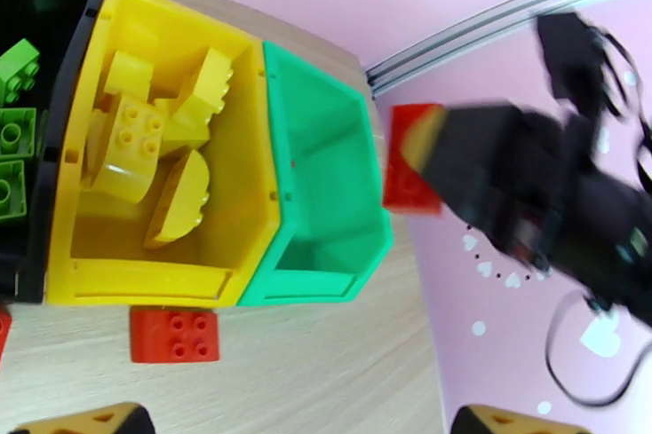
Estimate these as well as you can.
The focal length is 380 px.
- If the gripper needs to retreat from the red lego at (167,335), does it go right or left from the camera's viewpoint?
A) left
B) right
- B)
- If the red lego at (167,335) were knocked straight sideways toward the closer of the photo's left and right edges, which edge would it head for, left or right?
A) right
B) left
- B)
